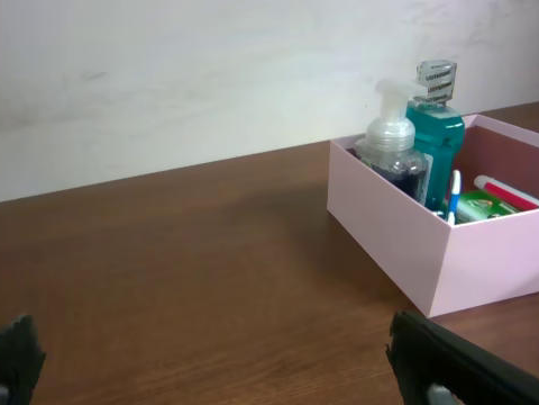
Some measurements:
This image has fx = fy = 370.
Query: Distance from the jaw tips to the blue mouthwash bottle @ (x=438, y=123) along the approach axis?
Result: 0.263 metres
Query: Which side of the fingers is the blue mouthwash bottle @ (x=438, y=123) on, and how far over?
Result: right: 0.202 metres
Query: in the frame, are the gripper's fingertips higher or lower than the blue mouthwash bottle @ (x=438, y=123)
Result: lower
